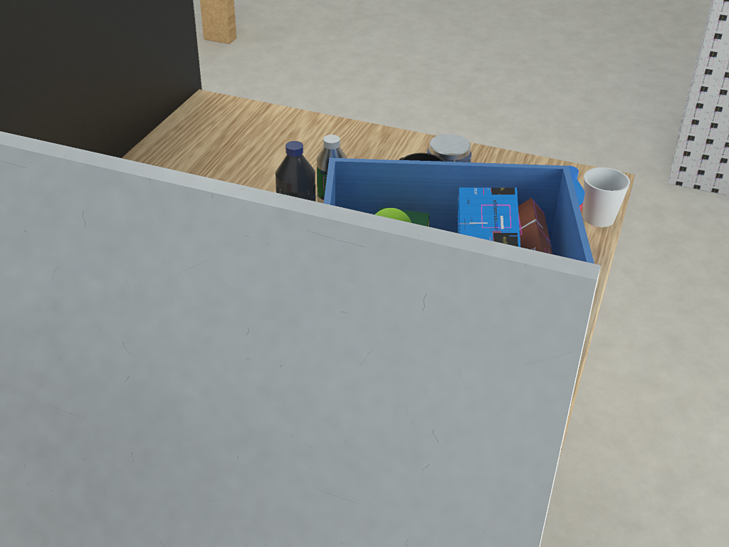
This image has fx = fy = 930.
### What's the depth of the spot at pixel (276, 154) in this frame, in feet? Format: JSON
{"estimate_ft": 6.2}

### Next: the spot at pixel (677, 360) or the spot at pixel (441, 58), which is closer to the camera? Format: JSON
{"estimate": "spot at pixel (677, 360)"}

### how much behind the spot at pixel (532, 367) is the spot at pixel (288, 175)
In feet, please. Format: JSON
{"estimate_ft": 2.6}

### What is the direct line distance between the spot at pixel (532, 367) and the cup seen at (604, 195), in feet? Format: JSON
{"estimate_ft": 3.1}

### Which one is more in the foreground, the cup seen at (604, 195) or the spot at pixel (635, 192)? Format: JSON
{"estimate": "cup seen at (604, 195)"}

